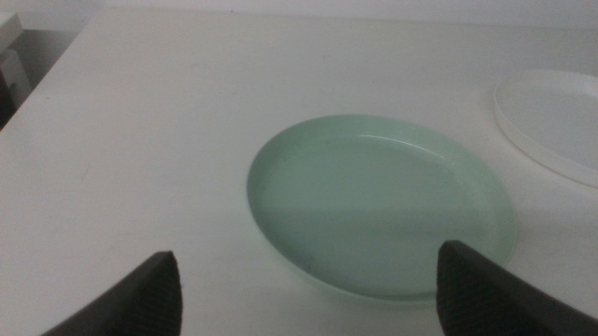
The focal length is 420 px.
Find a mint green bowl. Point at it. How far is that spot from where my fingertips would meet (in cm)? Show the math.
Where the fingertips would meet: pixel (316, 271), depth ≈ 11.9 cm
Mint green bowl: pixel (368, 189), depth ≈ 31.6 cm
Ahead = object depth - fingertip depth = 31.6 - 11.9 = 19.7 cm
Right of the fingertips ≈ 4.5 cm
Down from the fingertips ≈ -1.4 cm
Total distance = √(ahead² + right² + down²) = √(19.7² + 4.5² + (-1.4)²) = 20.3 cm
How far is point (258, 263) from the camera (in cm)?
25.9
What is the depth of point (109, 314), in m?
0.082
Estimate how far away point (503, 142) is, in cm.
37.8
